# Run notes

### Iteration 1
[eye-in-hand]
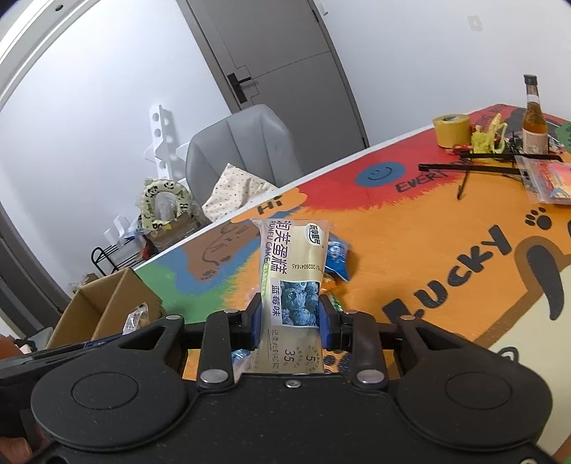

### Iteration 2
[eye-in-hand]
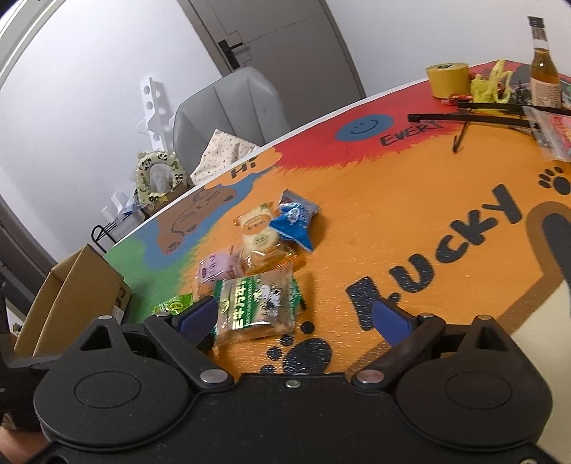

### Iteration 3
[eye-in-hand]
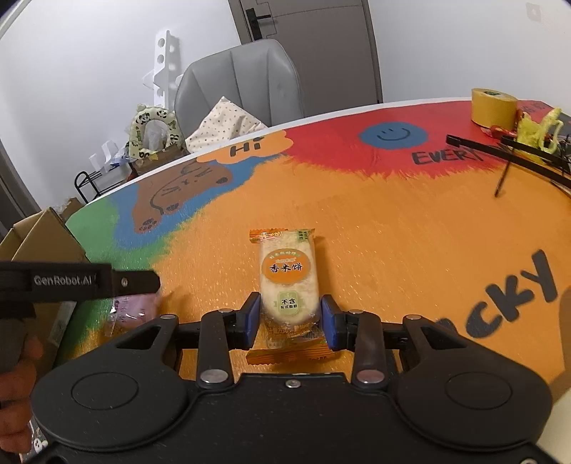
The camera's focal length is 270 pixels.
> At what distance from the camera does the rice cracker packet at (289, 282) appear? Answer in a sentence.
Judging by eye, the rice cracker packet at (289, 282) is 144 mm from the camera.
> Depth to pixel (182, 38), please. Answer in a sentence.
Measured from the camera, pixel (182, 38) is 1286 mm away.
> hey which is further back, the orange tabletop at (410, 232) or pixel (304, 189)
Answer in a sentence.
When the orange tabletop at (410, 232) and pixel (304, 189) are compared by camera distance, the farther is pixel (304, 189).
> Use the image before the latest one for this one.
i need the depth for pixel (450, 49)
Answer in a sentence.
The picture puts pixel (450, 49) at a depth of 666 mm.
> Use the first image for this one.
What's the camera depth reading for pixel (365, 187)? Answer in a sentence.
The picture puts pixel (365, 187) at a depth of 443 mm.
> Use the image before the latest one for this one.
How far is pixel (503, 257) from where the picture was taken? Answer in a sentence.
Pixel (503, 257) is at a depth of 149 mm.
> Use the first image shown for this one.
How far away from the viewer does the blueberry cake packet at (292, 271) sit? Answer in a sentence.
The blueberry cake packet at (292, 271) appears at a camera distance of 144 mm.
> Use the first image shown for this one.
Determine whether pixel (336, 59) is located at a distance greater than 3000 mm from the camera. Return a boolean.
False
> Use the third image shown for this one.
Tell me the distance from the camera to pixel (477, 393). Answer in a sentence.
The camera sees pixel (477, 393) at a depth of 42 mm.
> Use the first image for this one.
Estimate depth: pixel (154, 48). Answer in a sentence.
The z-distance from the camera to pixel (154, 48) is 1357 mm.
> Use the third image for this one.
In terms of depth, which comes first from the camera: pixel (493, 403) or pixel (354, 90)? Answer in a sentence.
Pixel (493, 403) and pixel (354, 90) differ in depth, and the closer of them is pixel (493, 403).
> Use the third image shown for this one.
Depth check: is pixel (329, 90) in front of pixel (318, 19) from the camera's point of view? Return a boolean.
False
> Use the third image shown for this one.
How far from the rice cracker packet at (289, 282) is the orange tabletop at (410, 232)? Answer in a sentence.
distance from the orange tabletop at (410, 232) to the rice cracker packet at (289, 282) is roughly 117 mm
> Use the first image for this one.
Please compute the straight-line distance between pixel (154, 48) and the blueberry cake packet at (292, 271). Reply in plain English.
Straight-line distance, pixel (154, 48) to the blueberry cake packet at (292, 271): 2068 mm.
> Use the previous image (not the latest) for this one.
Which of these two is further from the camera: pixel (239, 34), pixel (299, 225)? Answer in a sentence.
Between pixel (239, 34) and pixel (299, 225), the greater distance from the camera belongs to pixel (239, 34).
